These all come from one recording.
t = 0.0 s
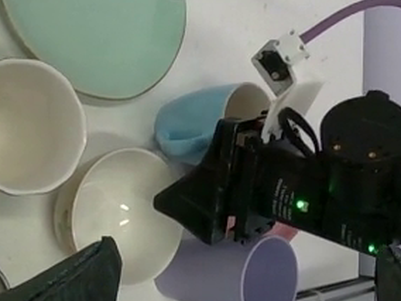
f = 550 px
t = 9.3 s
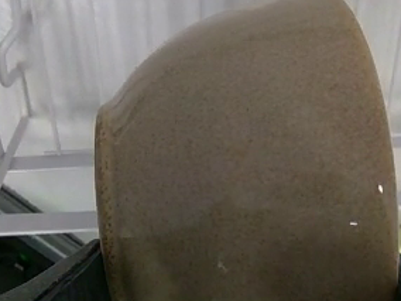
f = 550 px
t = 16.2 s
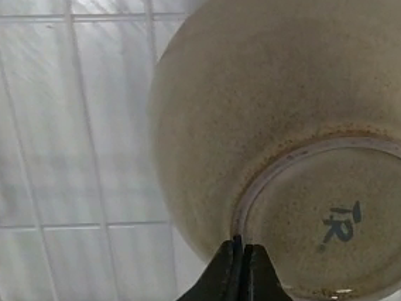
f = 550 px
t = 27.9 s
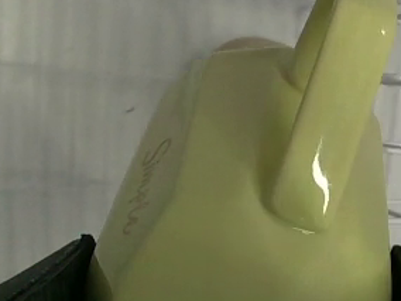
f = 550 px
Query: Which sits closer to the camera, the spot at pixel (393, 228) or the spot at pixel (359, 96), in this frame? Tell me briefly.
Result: Should be the spot at pixel (359, 96).
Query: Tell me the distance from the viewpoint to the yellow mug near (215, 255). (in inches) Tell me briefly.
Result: Depth: 4.4 in.
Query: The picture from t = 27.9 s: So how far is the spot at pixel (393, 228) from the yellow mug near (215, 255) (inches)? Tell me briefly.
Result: 24.1 in or so.
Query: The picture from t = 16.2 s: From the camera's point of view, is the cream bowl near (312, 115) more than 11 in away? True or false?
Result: false
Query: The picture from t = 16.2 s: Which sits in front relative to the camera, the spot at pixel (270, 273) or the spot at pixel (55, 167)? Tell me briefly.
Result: The spot at pixel (270, 273) is nearer the lens.
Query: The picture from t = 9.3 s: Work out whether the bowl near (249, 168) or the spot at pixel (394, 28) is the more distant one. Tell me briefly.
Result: That's the spot at pixel (394, 28).
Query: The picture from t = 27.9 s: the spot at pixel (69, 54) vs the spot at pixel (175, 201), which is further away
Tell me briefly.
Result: Looks like the spot at pixel (69, 54).
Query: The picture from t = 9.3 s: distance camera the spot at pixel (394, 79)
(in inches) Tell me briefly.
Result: Roughly 13.6 in from the viewpoint.
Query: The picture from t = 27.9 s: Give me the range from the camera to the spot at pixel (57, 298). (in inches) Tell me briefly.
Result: Around 4.6 in.
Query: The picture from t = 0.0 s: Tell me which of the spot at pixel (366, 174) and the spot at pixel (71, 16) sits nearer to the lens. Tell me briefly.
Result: Closer: the spot at pixel (366, 174)
